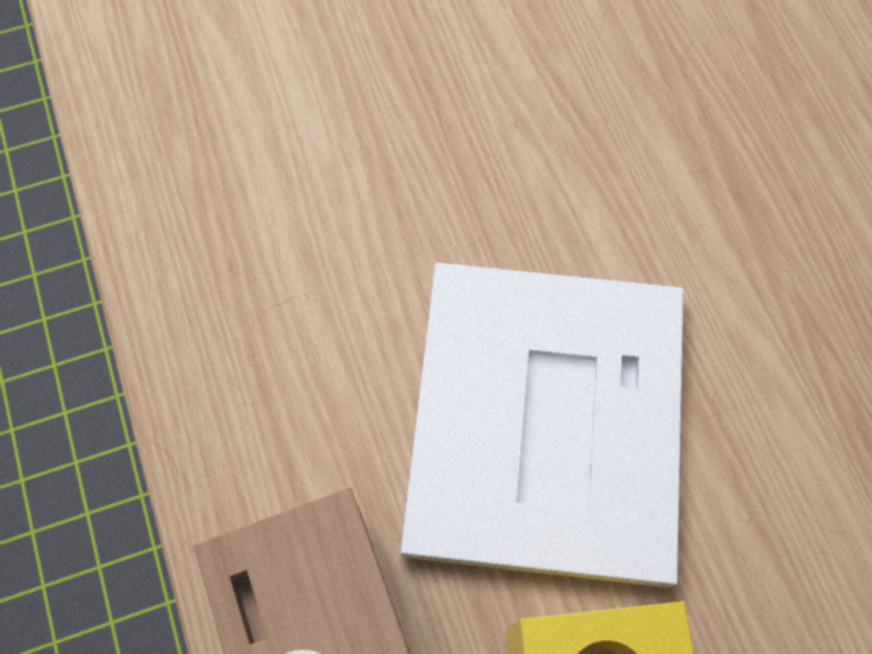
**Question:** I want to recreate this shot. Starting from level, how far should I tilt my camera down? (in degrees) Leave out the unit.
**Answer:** 69

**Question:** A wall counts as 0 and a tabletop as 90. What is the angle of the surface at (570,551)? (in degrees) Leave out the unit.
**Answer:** 90

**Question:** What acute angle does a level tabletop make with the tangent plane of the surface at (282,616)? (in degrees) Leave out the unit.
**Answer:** 0

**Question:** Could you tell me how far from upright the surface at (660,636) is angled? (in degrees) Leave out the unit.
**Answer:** 90

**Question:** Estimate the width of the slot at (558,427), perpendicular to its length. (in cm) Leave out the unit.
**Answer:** 3

